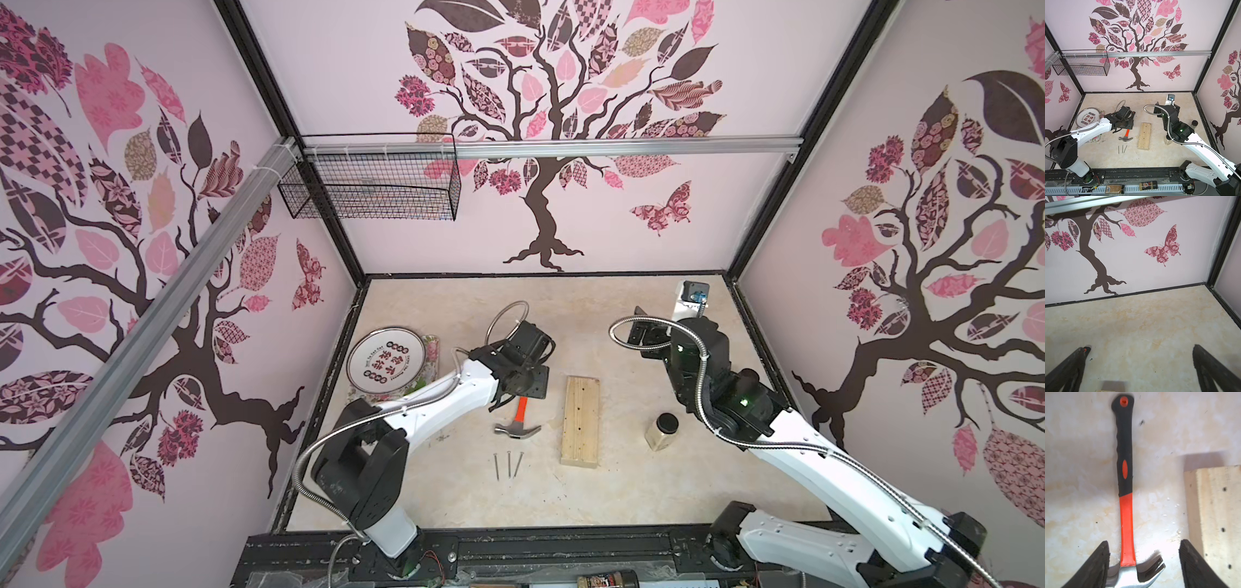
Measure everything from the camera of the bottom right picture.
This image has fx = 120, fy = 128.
Question: Within 10 mm, is the end effector aimed at the hammer seen at [1126, 497]? Reply YES or NO.
Answer: NO

Question: how far in front of the tool tip is the hammer seen at [1126, 497], along the approach
[millimetres]
Answer: 89 mm.

